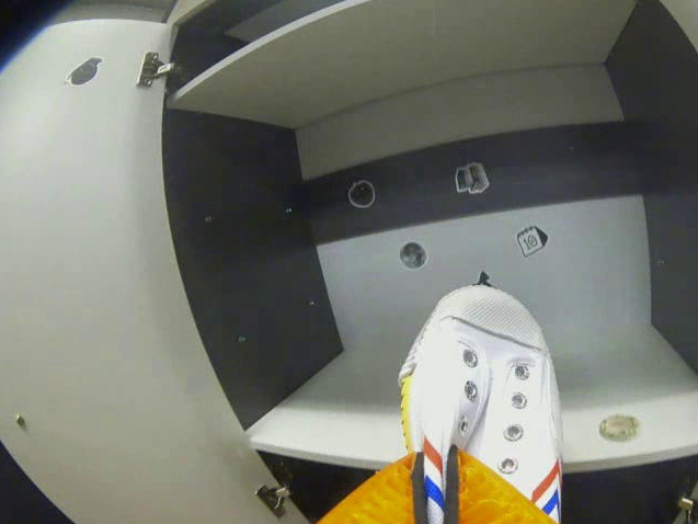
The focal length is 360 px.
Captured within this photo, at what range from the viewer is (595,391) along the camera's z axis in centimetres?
24.7

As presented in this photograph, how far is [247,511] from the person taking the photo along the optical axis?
0.951 feet

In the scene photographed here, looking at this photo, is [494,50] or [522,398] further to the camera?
[494,50]

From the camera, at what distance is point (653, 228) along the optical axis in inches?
12.34

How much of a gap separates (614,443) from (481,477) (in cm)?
17.6

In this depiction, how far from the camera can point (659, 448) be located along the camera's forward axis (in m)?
0.138

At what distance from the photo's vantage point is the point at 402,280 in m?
0.531

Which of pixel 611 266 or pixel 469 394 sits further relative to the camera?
pixel 611 266

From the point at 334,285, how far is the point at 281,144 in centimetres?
28.3

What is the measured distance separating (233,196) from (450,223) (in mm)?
302

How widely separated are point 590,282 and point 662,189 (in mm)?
190

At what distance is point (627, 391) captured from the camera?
0.226m

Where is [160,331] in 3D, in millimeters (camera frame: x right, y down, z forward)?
(-186, 66, 296)

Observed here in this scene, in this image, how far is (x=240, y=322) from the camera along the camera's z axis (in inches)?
15.71

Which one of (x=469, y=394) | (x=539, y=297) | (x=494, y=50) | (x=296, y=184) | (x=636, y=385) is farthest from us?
(x=296, y=184)

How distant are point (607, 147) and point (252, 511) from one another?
0.694 meters

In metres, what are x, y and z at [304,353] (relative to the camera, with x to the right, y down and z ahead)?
(-0.070, 0.148, 0.493)

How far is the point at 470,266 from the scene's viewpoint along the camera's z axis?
47.8 centimetres

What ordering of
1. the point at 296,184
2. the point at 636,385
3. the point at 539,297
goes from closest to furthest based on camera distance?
the point at 636,385, the point at 539,297, the point at 296,184

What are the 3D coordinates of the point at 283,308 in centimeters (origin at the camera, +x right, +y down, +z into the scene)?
(-9.3, 7.1, 47.9)

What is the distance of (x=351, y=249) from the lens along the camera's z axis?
0.562 meters

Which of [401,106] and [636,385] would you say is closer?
[636,385]

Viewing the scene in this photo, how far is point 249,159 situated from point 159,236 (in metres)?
0.202
